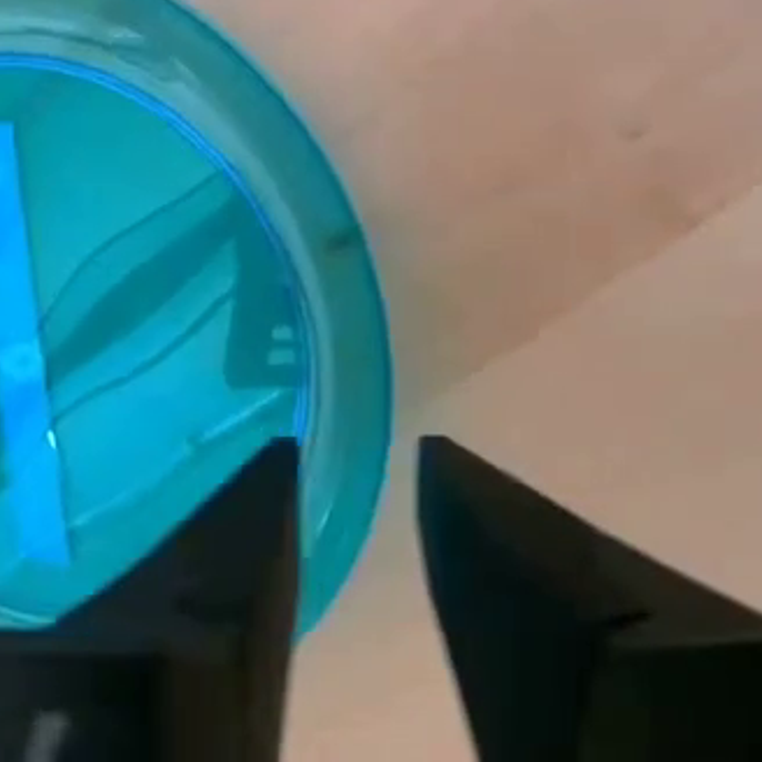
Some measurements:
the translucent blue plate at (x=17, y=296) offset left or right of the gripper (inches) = left 2.4
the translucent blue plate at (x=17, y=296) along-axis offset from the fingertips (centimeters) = 4.3
